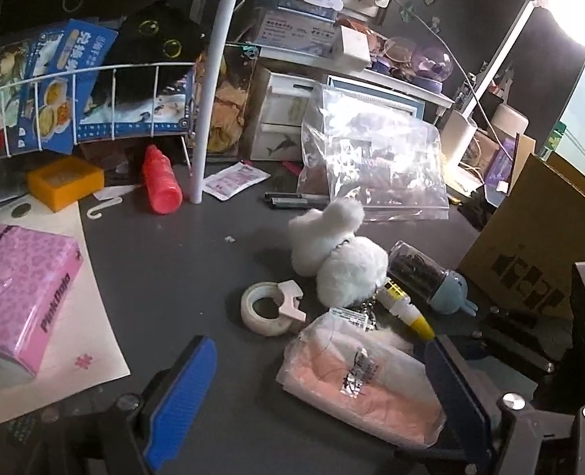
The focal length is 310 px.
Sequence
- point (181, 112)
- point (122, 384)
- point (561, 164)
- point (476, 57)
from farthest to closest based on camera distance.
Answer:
point (476, 57) > point (561, 164) > point (181, 112) > point (122, 384)

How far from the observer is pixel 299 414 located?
0.171 meters

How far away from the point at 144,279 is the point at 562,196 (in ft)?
1.192

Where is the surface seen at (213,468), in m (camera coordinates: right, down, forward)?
(-0.048, 0.128, 0.133)

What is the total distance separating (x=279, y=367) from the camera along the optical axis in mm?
195

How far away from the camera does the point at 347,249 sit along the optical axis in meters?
0.232

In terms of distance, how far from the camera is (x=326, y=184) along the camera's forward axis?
343mm

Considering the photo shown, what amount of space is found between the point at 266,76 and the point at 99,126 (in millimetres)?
211

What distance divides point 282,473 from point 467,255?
29.9 centimetres

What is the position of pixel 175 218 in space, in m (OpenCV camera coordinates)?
(-0.114, -0.020, 0.285)

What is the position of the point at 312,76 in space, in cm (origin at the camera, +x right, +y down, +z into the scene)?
(2.2, -21.6, 37.1)

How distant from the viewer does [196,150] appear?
27.1 centimetres

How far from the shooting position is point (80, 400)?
0.450 ft

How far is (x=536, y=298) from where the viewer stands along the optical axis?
0.253 m

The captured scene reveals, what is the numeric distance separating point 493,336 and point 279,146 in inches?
13.42

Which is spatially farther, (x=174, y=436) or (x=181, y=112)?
(x=181, y=112)

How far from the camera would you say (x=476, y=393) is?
69mm

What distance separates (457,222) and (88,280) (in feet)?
1.579

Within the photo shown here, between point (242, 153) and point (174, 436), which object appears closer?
point (174, 436)

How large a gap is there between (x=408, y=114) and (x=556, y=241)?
275 millimetres

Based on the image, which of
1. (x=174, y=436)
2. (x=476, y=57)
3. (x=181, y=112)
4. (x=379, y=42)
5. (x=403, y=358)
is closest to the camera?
(x=174, y=436)

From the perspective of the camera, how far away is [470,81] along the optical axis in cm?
56.8

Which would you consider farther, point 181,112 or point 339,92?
point 339,92
